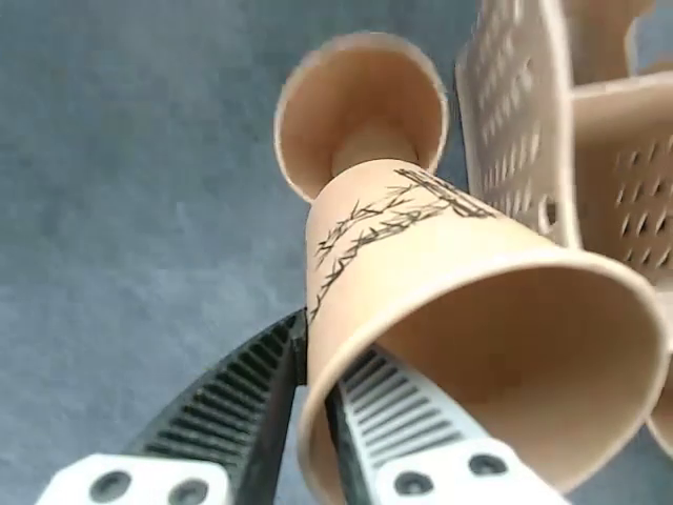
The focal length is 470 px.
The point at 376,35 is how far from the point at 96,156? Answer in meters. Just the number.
0.192

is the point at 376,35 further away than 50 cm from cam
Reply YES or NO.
NO.

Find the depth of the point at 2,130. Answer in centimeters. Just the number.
31.4

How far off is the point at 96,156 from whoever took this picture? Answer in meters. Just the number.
0.306

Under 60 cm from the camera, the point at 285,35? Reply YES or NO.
YES.

